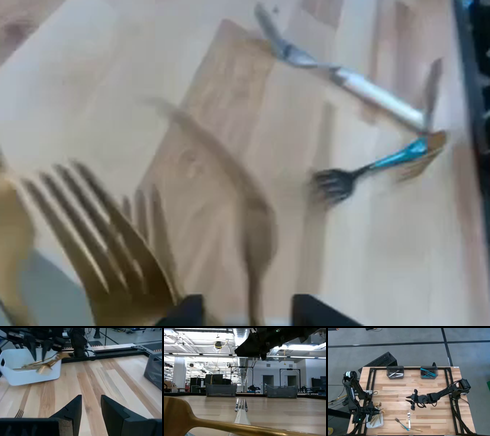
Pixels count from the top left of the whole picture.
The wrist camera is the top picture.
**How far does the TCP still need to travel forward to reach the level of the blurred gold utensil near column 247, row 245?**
Approximately 12.2 centimetres.

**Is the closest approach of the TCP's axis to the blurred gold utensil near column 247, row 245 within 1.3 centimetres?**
No.

